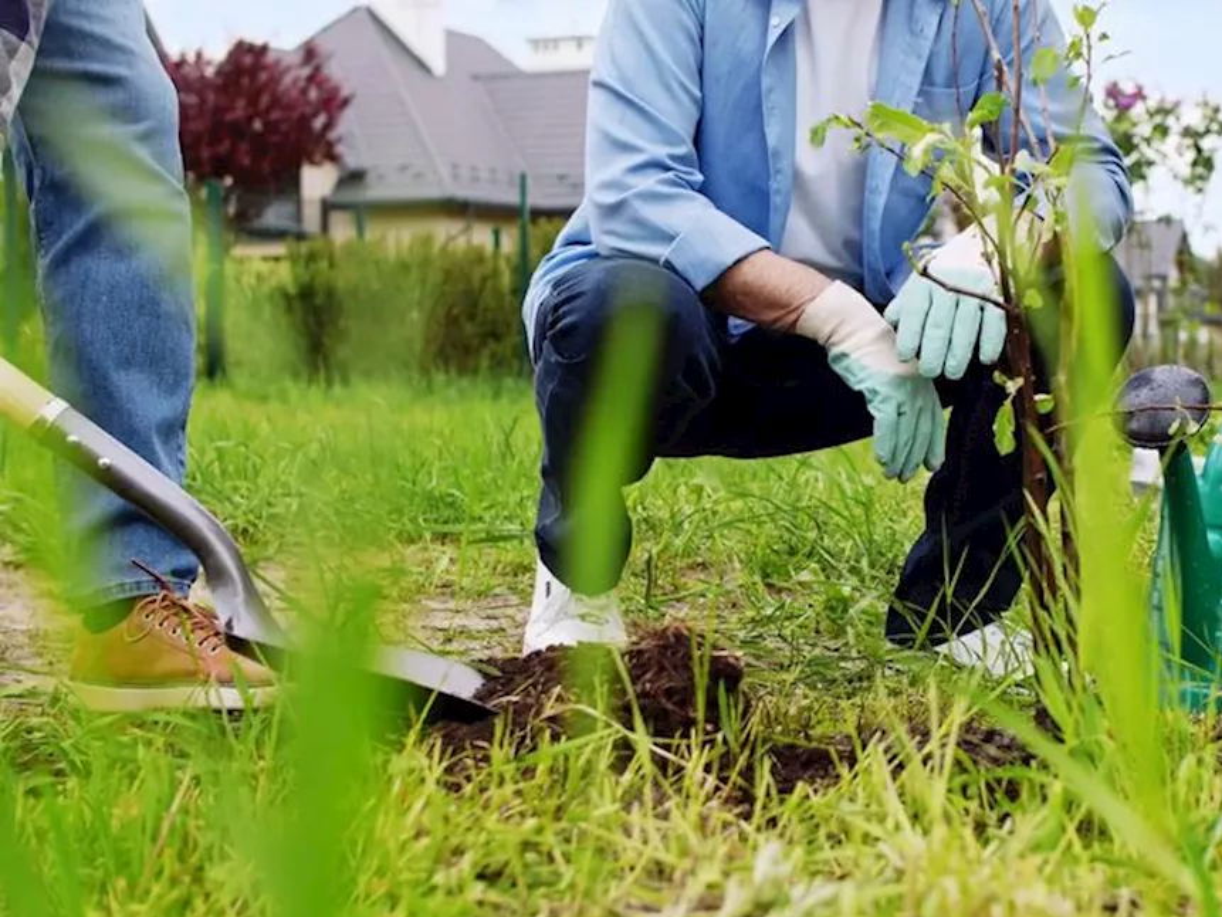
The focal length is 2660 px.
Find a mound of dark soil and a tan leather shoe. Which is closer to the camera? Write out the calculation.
Mound of dark soil: at (669, 713), depth ~ 243.4 cm
Tan leather shoe: at (166, 662), depth ~ 276.9 cm
Comparison: 243.4 < 276.9
Closer: mound of dark soil
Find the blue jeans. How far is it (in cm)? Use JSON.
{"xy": [777, 422], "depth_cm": 316.6}
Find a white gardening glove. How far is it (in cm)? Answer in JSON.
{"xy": [880, 381], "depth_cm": 279.8}
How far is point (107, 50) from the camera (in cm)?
284.3
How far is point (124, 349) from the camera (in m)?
2.884
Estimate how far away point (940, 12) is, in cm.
306.1
